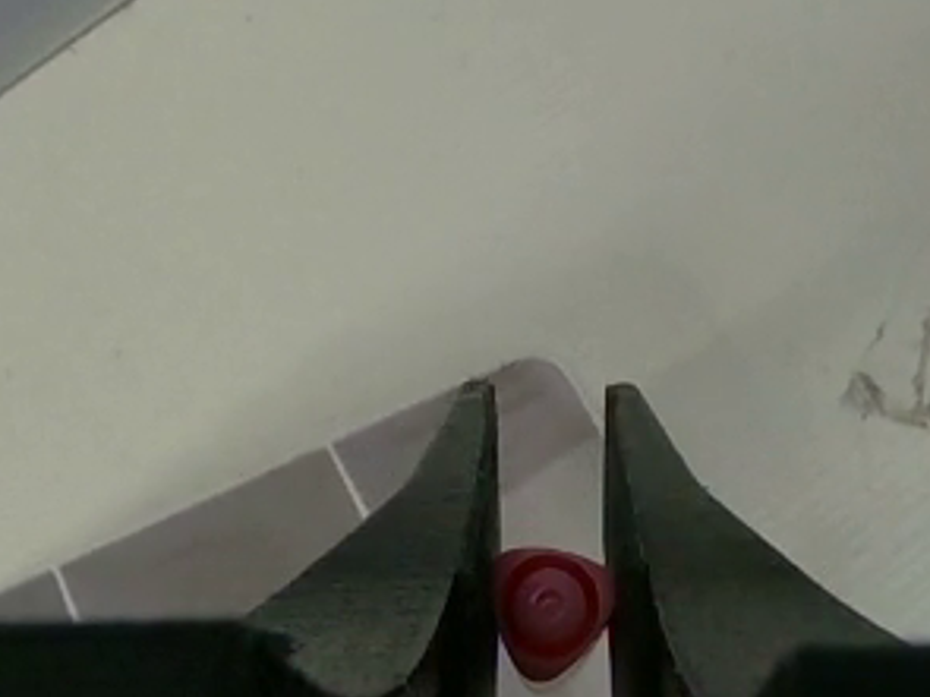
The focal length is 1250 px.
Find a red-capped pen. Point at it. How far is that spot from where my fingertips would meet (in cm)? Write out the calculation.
Where the fingertips would meet: pixel (558, 393), depth ≈ 14.9 cm
Red-capped pen: pixel (553, 607), depth ≈ 12.2 cm
Ahead = object depth − fingertip depth = 12.2 − 14.9 = -2.7 cm
Right of the fingertips ≈ 0.0 cm
Down from the fingertips ≈ 1.8 cm
Total distance = √(ahead² + right² + down²) = √((-2.7)² + 0.0² + 1.8²) = 3.2 cm
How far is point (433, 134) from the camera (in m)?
0.376
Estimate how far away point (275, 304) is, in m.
0.367
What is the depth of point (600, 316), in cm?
34.3
